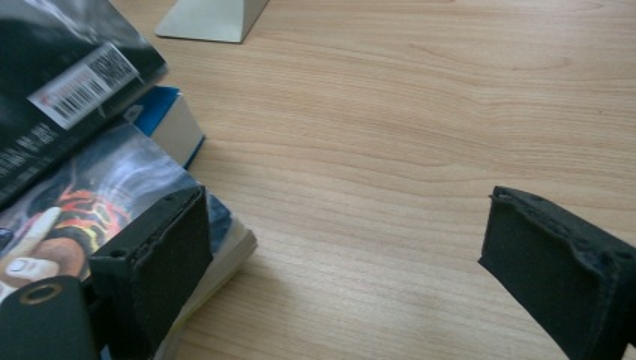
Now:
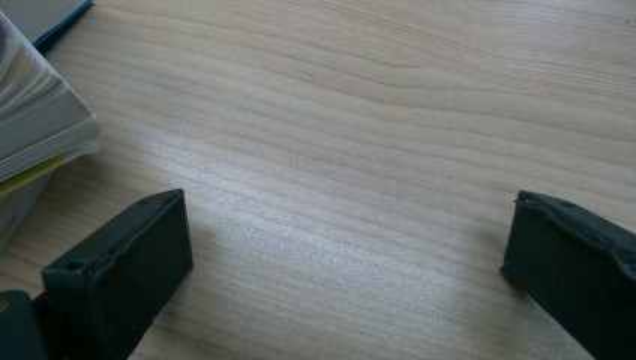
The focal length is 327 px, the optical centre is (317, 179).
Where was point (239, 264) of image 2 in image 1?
[343, 325]
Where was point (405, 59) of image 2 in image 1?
[435, 159]
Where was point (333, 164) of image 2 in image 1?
[396, 246]
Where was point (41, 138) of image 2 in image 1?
[235, 262]
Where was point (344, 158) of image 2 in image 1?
[403, 241]
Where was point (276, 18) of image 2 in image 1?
[336, 136]
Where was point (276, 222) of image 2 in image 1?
[363, 293]
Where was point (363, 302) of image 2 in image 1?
[433, 346]
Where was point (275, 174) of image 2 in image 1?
[356, 257]
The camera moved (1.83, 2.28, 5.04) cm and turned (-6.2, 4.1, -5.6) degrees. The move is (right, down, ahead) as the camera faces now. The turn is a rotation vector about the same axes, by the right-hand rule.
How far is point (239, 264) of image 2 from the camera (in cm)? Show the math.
Match in image 1: (343, 325)
Lens distortion: small
Corrected for the turn = (343, 325) rotated by (6.2, -4.1, 5.6) degrees = (307, 285)
Parallax in x = 307 - 239 = 68 px
Pixels from centre = 307 - 317 = -10 px
Depth = (focal length × move right - pixels from centre × move ahead) / parallax = (327 × 1.83 - (-10) × 5.04) / 68 = (598.41 - (-50.4)) / 68 = 648.81 / 68 = 9.5 cm
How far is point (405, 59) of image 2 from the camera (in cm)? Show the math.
Match in image 1: (435, 159)
Lens distortion: small
Corrected for the turn = (435, 159) rotated by (6.2, -4.1, 5.6) degrees = (413, 134)
Parallax in y = 134 - 59 = 75 px
Pixels from centre = 134 - 179 = -45 px
Depth = (focal length × move down - pixels from centre × move ahead) / parallax = (327 × 2.28 - (-45) × 5.04) / 75 = (745.56 - (-226.8)) / 75 = 972.36 / 75 = 13.0 cm
